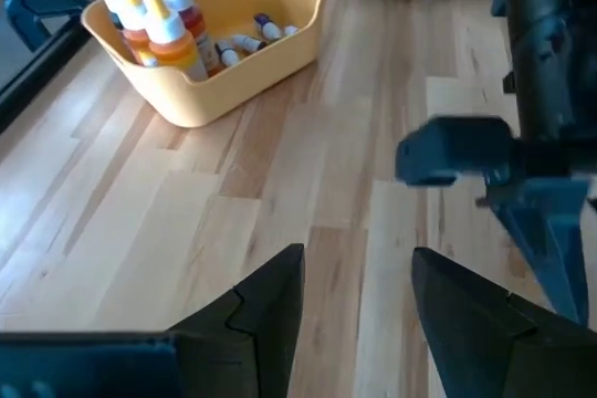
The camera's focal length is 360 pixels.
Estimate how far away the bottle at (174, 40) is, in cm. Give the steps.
Real size ≈ 3.2 cm
Endpoints: (154, 53), (189, 32)
Size in the image = √((189 - 154)² + (53 - 32)²) = 41 px
Depth = focal length × real size / size in the image = 360 × 3.2 / 41 = 28.1 cm
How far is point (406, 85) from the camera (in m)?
0.370
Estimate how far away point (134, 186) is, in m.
0.305
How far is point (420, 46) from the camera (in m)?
0.410
